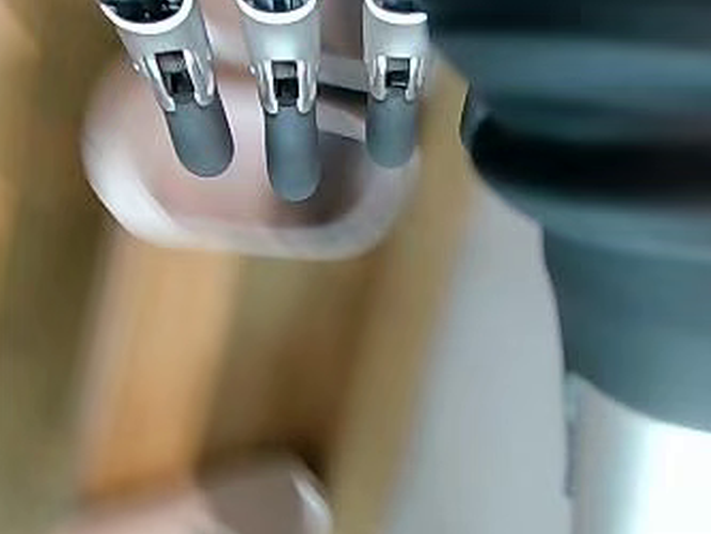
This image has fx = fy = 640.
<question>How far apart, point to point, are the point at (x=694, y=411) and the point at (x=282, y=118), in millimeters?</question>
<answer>Roughly 126 millimeters in a straight line.</answer>
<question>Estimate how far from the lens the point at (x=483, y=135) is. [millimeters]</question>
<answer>It's roughly 64 millimeters from the lens.</answer>
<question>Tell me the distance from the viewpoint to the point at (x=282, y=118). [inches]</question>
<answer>About 6.5 inches.</answer>
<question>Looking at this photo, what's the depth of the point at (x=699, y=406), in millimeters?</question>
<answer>Roughly 62 millimeters from the viewpoint.</answer>
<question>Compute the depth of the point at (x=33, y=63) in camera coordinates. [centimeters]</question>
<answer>Roughly 39.3 centimeters.</answer>
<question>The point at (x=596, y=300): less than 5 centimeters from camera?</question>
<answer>Nope.</answer>
